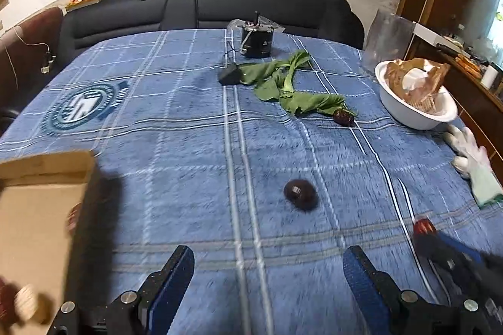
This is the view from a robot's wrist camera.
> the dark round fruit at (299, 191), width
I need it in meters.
0.03
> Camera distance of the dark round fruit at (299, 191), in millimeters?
192
